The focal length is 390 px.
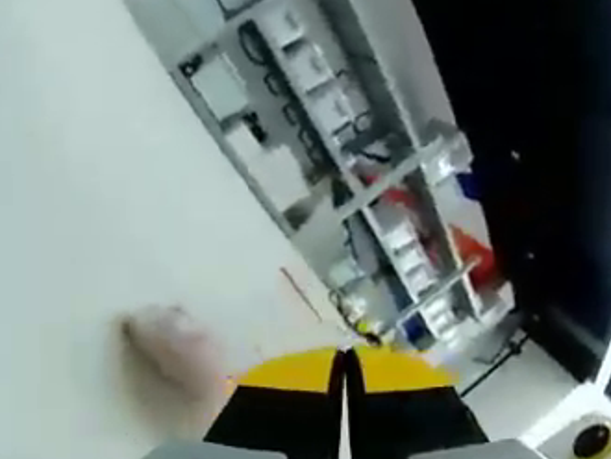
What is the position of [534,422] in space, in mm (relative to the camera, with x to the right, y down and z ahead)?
(2691, 2512, 3812)

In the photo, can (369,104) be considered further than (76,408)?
Yes

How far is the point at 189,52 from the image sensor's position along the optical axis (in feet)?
7.710

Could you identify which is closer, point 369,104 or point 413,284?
point 369,104

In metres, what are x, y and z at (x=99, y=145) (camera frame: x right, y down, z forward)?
(-0.165, -0.061, 0.275)

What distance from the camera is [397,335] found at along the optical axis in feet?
13.762

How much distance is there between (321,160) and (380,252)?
120.3 centimetres

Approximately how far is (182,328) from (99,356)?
96 mm

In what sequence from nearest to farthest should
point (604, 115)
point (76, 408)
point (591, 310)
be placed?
point (76, 408) → point (604, 115) → point (591, 310)

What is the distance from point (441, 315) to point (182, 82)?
3804 millimetres

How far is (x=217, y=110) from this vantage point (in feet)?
8.018

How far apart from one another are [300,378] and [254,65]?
2934 millimetres

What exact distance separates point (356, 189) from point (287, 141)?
0.731 metres

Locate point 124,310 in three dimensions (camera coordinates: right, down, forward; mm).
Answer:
(-95, 44, 188)

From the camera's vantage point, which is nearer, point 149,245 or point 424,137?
point 149,245

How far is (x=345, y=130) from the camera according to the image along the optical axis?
3.386m

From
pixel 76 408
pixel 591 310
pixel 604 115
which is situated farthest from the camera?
pixel 591 310

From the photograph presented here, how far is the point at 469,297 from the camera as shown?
4482 mm

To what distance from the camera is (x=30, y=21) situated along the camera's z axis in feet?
0.755

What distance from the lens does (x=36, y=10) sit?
0.250 m

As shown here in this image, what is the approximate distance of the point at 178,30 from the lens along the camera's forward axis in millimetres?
2355

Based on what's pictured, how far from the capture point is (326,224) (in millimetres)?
2152

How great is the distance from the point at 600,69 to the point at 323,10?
2084 mm
